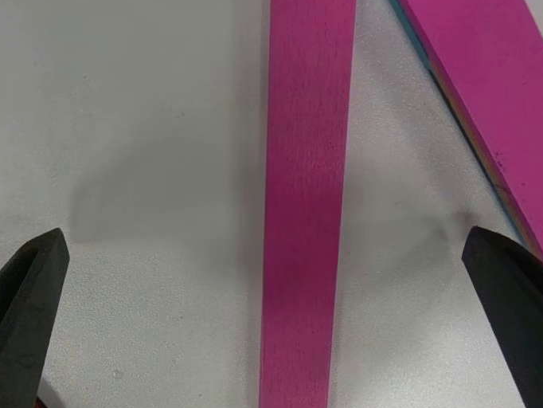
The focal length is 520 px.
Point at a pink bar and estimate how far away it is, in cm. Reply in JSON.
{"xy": [311, 13], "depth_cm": 10.8}
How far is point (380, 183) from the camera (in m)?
0.12
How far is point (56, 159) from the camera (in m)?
0.12
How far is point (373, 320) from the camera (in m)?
0.14
